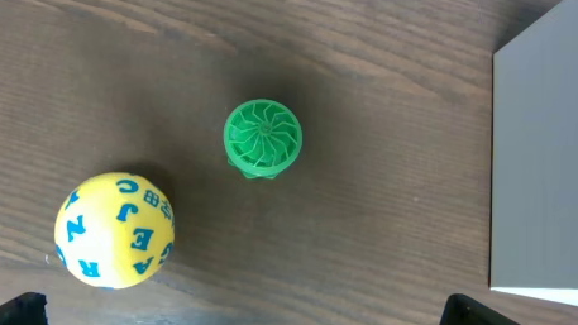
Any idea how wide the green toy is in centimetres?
approx. 5.0 centimetres
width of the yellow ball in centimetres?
approx. 6.1 centimetres
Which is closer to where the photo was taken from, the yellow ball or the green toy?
the yellow ball
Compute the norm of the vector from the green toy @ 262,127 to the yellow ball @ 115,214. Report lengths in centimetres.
approx. 10.9 centimetres
